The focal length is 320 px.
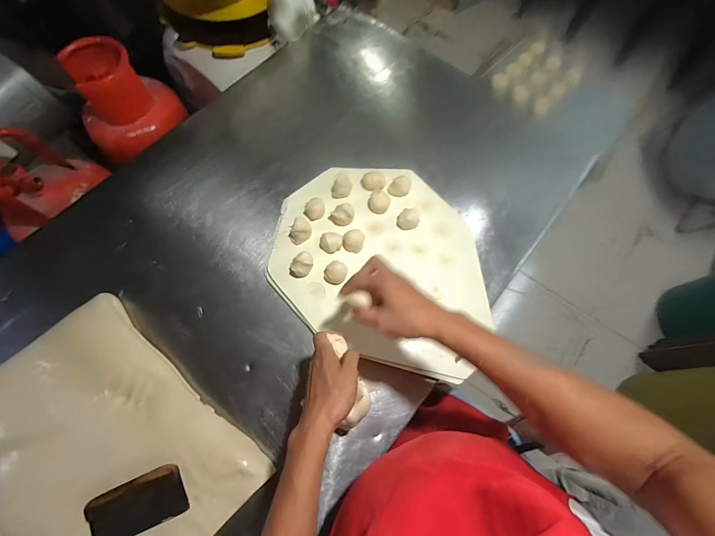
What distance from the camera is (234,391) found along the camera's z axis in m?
0.591

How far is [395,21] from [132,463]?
2849 millimetres

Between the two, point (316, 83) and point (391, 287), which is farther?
point (316, 83)

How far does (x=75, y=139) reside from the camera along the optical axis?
3.835ft

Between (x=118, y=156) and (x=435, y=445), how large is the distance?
4.097ft

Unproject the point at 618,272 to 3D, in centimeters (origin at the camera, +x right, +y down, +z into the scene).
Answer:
(134.5, 2.3, 163.0)

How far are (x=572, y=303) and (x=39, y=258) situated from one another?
1836 mm

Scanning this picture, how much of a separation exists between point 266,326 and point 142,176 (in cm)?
46.4

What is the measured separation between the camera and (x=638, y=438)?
29.4cm

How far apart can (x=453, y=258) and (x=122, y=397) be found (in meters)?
0.664

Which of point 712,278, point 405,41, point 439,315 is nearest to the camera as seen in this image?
point 439,315

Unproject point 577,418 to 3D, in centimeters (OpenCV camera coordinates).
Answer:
(22.5, 15.3, 32.3)

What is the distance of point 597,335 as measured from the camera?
4.558ft

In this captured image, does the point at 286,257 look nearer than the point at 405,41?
Yes

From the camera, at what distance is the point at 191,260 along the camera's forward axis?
0.684m

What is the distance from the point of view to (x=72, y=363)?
0.569m

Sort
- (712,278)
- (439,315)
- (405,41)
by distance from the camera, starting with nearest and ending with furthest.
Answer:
(439,315) < (405,41) < (712,278)

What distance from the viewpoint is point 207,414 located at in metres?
0.569

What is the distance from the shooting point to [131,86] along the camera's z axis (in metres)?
0.959

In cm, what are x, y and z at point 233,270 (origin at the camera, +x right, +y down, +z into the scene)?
(-26.6, 0.5, 67.7)

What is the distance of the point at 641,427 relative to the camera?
0.297m

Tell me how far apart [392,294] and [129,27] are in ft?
4.640

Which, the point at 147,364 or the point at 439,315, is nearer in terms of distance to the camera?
the point at 439,315
